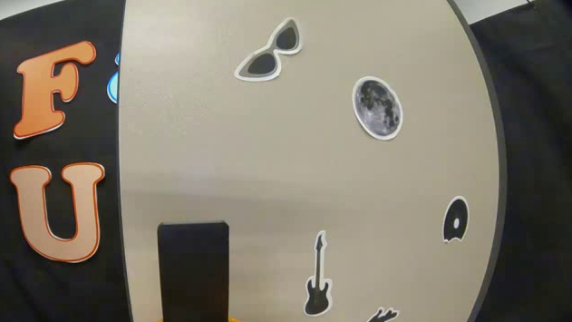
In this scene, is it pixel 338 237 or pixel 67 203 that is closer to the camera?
pixel 338 237

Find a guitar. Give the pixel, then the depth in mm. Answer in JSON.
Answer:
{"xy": [318, 277], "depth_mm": 187}

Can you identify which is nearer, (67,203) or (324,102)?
(324,102)

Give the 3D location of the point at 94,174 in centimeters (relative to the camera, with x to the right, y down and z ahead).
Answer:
(-44.6, 2.7, 59.7)

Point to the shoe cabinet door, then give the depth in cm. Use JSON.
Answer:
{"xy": [240, 134], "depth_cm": 17.8}

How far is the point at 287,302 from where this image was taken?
0.586 ft

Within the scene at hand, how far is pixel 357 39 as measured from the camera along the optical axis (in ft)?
0.706

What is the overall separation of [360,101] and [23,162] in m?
0.802

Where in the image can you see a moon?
(377,107)

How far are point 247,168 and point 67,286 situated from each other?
73.2cm

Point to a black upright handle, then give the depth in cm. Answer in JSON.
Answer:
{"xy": [194, 316], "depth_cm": 10.7}

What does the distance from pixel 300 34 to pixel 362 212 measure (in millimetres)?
147

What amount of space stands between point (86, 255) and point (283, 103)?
67.9 cm

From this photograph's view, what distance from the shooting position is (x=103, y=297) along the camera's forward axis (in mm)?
564

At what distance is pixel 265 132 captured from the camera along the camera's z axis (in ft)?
0.600

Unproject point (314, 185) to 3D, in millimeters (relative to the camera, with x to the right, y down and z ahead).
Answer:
(18, 17, 190)

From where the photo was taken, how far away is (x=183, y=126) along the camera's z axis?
167 millimetres

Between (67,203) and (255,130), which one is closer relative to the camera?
(255,130)

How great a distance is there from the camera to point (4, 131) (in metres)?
0.544

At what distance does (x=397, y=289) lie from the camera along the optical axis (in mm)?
210

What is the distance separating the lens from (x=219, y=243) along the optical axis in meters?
0.117
